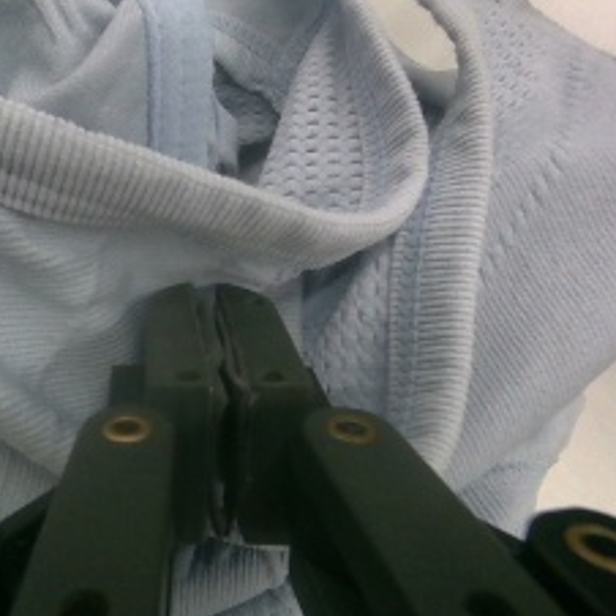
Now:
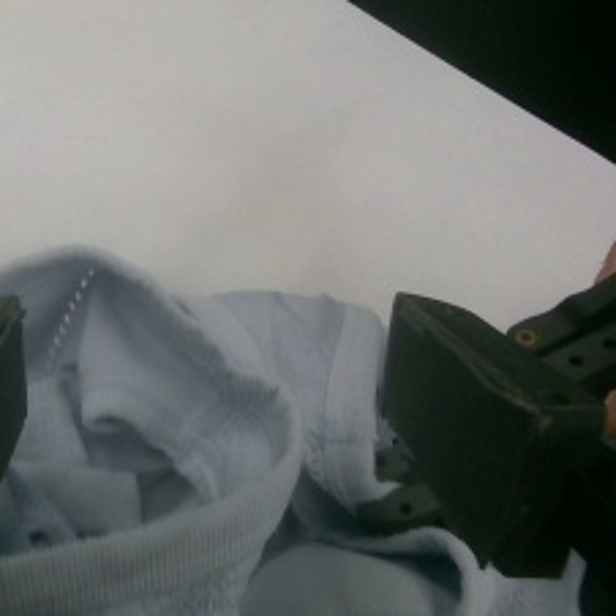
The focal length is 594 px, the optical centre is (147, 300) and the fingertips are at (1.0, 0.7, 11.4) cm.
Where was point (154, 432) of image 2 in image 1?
[244, 69]
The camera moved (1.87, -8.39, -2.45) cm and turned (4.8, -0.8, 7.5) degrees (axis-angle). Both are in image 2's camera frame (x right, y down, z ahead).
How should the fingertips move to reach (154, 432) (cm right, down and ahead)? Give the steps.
Same point in image 1: (244, 69)
Lens distortion: small
Without the rotation = (244, 69) rotated by (-4.8, 0.8, -7.5) degrees = (223, 113)
Shift in y = 113 - 432 = -319 px
Pixels from centre = 113 - 300 = -187 px
Depth = (focal length · move down - pixels from centre · move ahead) / shift = (594 · (-8.39) - (-187) · (-2.45)) / (-319) = (-4983.66 - 458.15) / (-319) = -5441.81 / (-319) = 17.1 cm
Right of the camera = (x - centre x) · depth / focal length = (154 - 147) · 17.1 / 594 = 0.2 cm
Down from the camera = (y - centre y) · depth / focal length = (432 - 300) · 17.1 / 594 = 3.8 cm
From the fingertips = (right, down, depth) - fingertips = (0.2, 3.8, 17.1) - (1.0, 0.7, 11.4) = (-0.8, 3.1, 5.7) cm
If I closed now, would that point be between the fingertips? no
